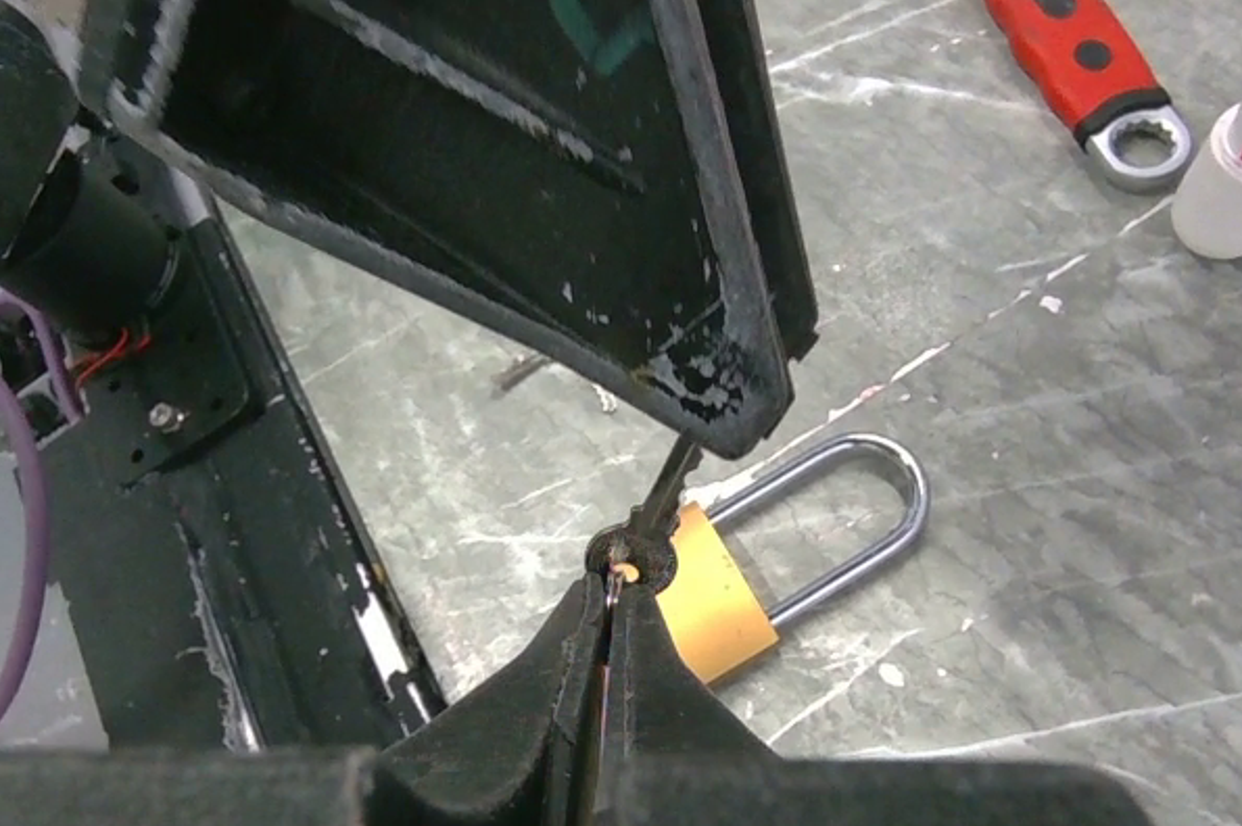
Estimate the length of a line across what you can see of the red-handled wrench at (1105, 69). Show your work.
Physical size ~ 3.6 cm
Edge pixels: (1052, 107), (1136, 48)
Size in the image = sqrt((1136 - 1052)**2 + (107 - 48)**2) = 103 px
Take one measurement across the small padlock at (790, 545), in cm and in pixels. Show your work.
Physical size ~ 4.7 cm
Edge pixels: (754, 484), (824, 600)
Size in the image = sqrt((824 - 754)**2 + (600 - 484)**2) = 135 px
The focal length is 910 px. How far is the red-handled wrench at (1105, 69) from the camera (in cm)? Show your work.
Depth = focal length * physical size / size in the image = 910 * 3.6 / 103 = 31.8 cm
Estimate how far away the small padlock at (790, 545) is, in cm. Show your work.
Depth = focal length * physical size / size in the image = 910 * 4.7 / 135 = 31.7 cm
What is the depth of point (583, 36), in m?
0.099
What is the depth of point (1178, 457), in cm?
28.9
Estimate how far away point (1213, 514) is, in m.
0.281
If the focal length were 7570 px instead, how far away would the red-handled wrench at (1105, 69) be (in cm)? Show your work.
Depth = focal length * physical size / size in the image = 7570 * 3.6 / 103 = 264.6 cm
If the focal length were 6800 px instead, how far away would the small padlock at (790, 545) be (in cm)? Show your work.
Depth = focal length * physical size / size in the image = 6800 * 4.7 / 135 = 236.7 cm
